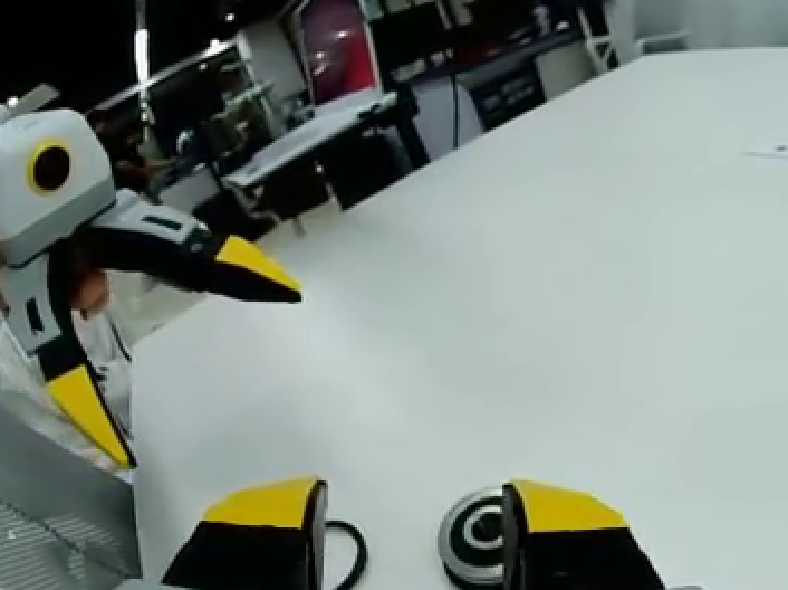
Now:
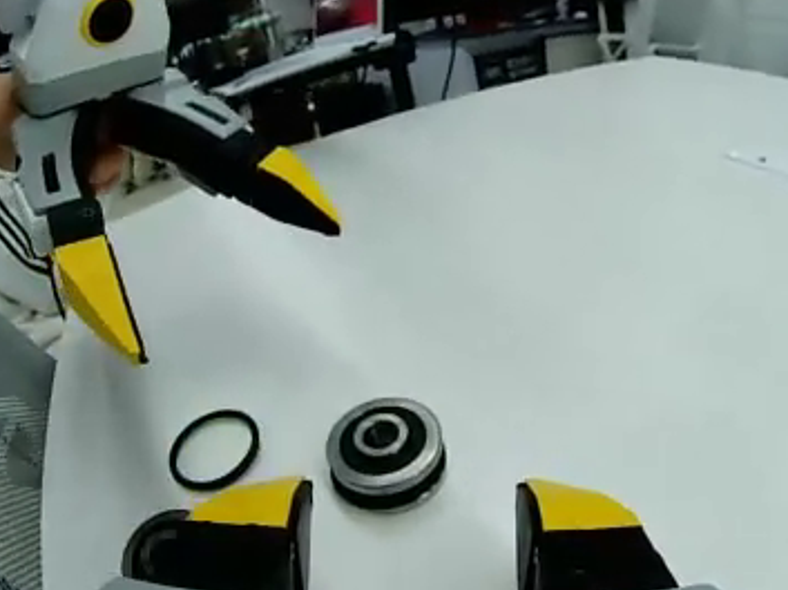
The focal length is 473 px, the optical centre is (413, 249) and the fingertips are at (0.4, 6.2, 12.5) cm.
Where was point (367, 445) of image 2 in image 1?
[476, 539]
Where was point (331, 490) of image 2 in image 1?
[444, 579]
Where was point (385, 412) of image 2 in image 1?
[487, 504]
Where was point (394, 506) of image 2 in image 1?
out of view
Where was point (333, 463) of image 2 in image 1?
[445, 556]
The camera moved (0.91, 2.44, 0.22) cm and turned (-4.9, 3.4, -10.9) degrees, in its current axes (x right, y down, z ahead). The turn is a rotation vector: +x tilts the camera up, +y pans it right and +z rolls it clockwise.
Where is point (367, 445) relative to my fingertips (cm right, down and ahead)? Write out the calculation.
Match in image 1: (476, 539)
Lens distortion: too large to triangulate
Depth by eye ~ 15.2 cm
Right of the camera ~ -1.6 cm
Down from the camera ~ 6.7 cm
From the fingertips = (right, down, depth) - fingertips = (-1.6, 6.7, 15.2) - (0.4, 6.2, 12.5) = (-2.0, 0.5, 2.7) cm
Between the fingers? no
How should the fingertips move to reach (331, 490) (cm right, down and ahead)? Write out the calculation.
Match in image 1: (444, 579)
Lens distortion: too large to triangulate
Depth by eye ~ 16.0 cm
Right of the camera ~ -3.1 cm
Down from the camera ~ 9.1 cm
From the fingertips = (right, down, depth) - fingertips = (-3.1, 9.1, 16.0) - (0.4, 6.2, 12.5) = (-3.5, 2.9, 3.5) cm
Between the fingers? no
